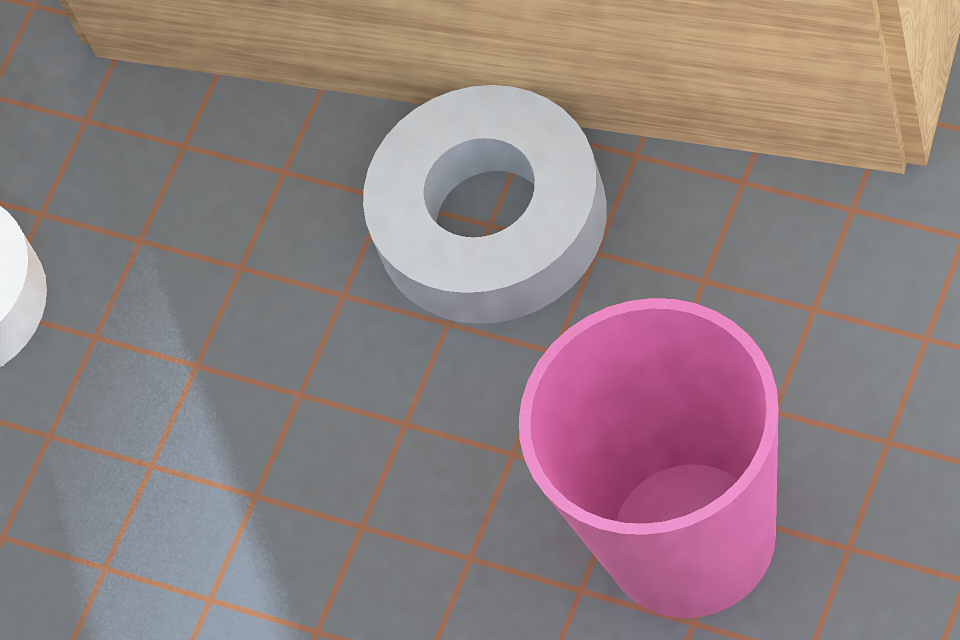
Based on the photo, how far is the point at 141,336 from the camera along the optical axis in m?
1.105

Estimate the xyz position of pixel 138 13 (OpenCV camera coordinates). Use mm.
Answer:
(-99, -89, 1120)

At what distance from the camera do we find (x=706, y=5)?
40.46 inches

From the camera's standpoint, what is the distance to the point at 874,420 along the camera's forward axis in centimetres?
105.0

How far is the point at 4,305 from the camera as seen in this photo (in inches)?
43.16

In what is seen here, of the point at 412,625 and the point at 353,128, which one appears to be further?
the point at 353,128

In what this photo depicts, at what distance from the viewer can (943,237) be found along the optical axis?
3.515 feet

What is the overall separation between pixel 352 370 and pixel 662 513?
0.338ft

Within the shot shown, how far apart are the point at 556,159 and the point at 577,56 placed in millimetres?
31

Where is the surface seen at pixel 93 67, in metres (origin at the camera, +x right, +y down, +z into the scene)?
(-0.116, -0.076, 1.151)

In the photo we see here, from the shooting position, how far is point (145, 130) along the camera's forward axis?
3.732 feet

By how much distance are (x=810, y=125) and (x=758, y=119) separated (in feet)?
0.050

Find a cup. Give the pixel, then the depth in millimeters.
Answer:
[660, 450], 1043 millimeters

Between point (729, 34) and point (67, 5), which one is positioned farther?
point (67, 5)

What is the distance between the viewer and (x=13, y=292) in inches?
43.22

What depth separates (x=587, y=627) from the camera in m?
1.037

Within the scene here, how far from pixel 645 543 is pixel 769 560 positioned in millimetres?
74
